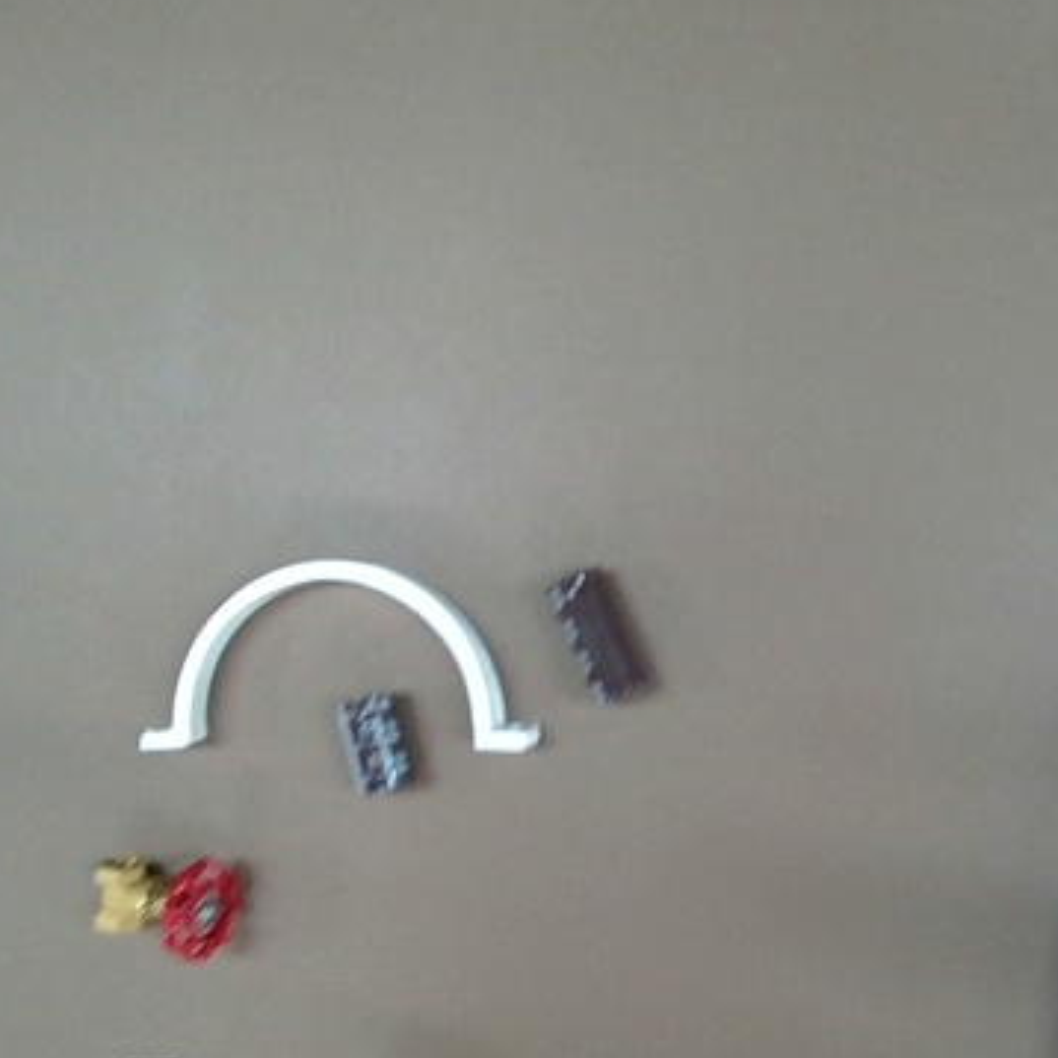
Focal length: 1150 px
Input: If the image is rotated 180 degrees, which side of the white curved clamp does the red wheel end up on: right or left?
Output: right
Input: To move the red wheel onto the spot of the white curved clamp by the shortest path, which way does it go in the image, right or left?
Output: right
